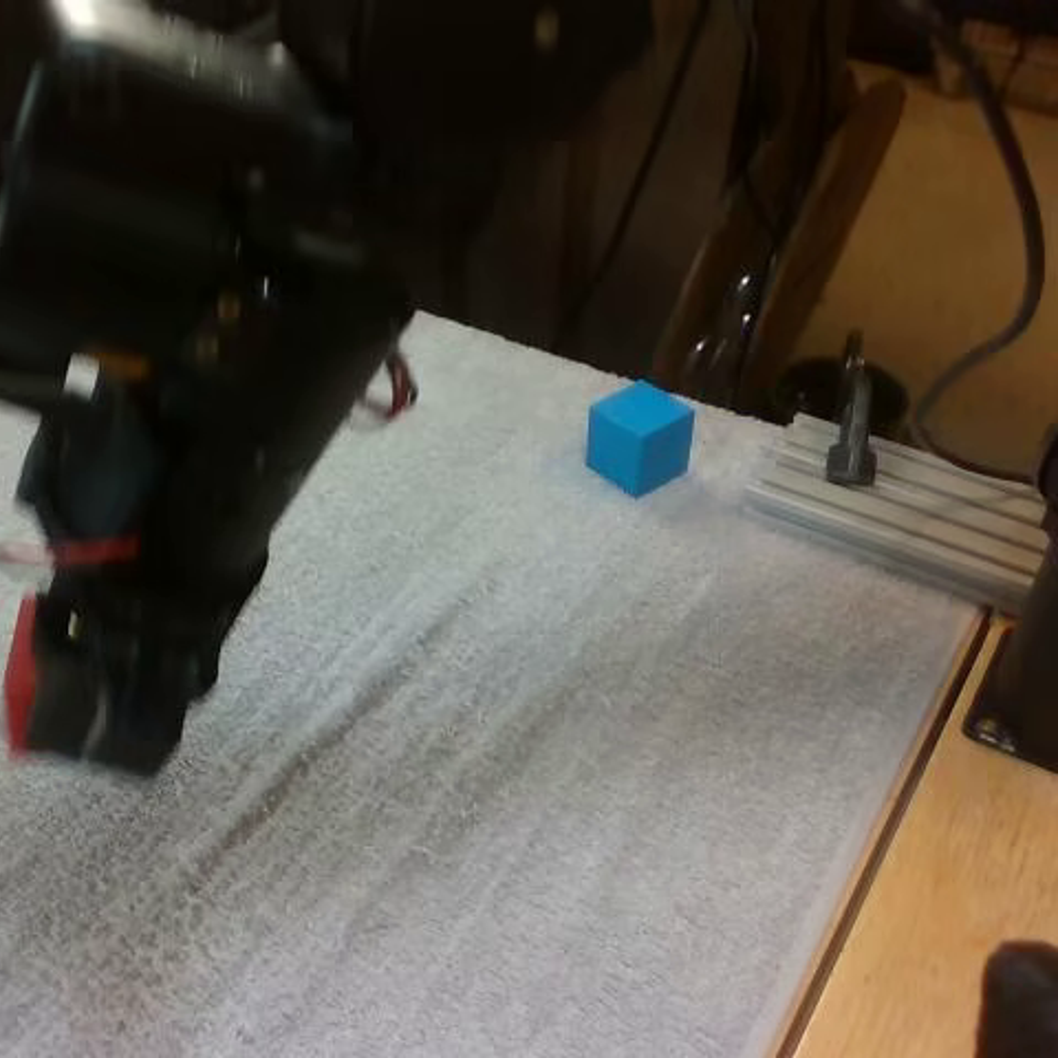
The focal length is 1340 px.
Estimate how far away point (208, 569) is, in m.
0.359
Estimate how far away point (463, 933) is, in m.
0.522
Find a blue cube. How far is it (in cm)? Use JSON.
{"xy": [640, 428], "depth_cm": 69.0}
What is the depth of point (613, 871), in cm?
54.0
